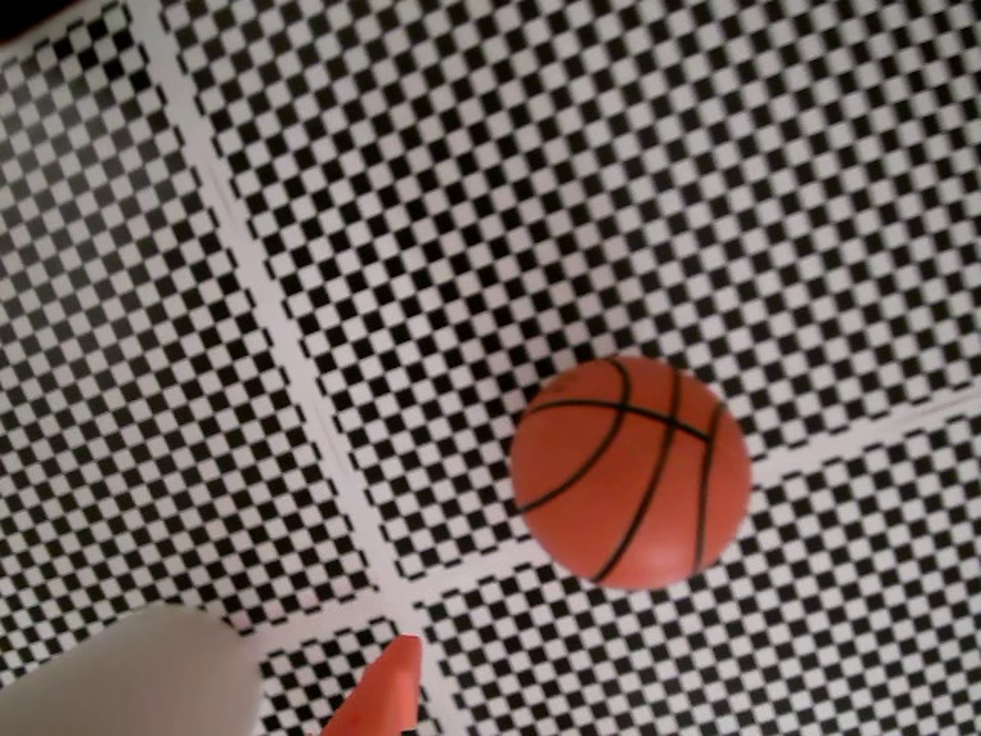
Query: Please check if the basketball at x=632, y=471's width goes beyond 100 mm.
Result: No
